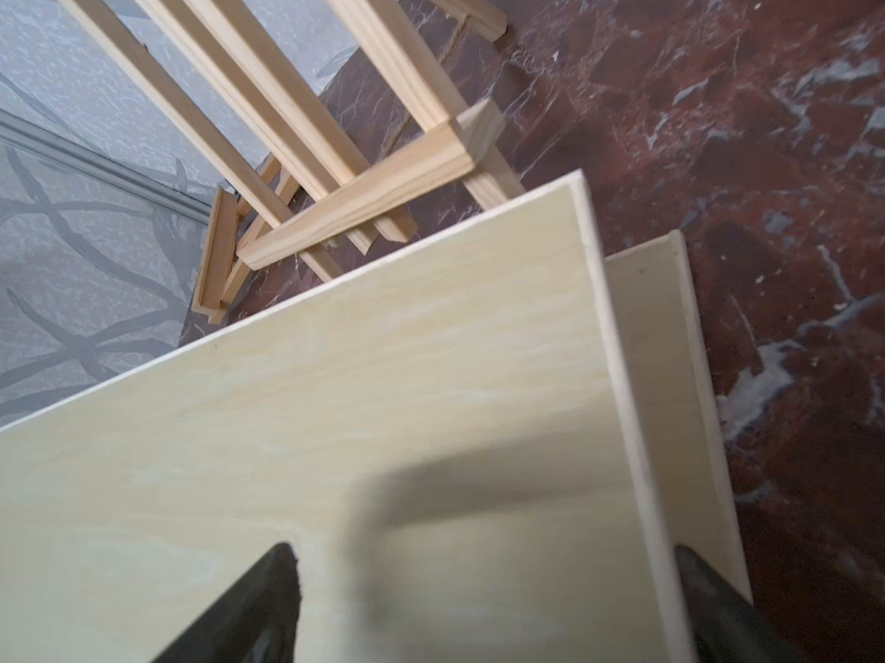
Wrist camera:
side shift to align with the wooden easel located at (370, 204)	43mm left
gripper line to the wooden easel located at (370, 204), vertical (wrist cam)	53mm up
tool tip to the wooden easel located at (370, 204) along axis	104mm
